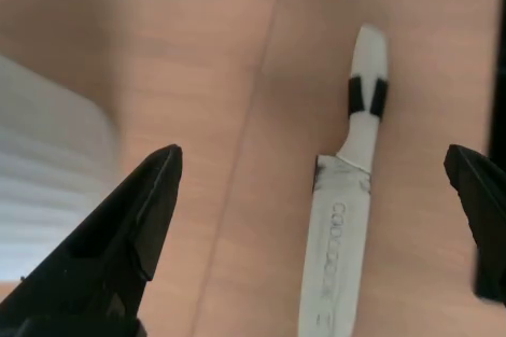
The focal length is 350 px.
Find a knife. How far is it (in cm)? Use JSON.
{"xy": [338, 225], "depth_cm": 26.6}
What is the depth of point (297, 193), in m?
0.29
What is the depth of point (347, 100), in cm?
31.0
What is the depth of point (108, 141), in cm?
30.7
